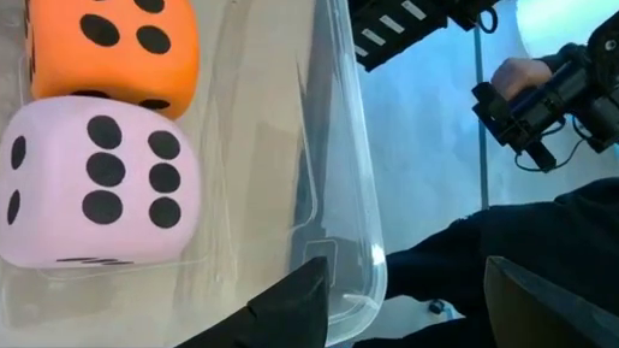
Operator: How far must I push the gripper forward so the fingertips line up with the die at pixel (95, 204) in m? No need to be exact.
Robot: 0.07 metres.
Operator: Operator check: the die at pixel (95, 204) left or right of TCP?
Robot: Left.
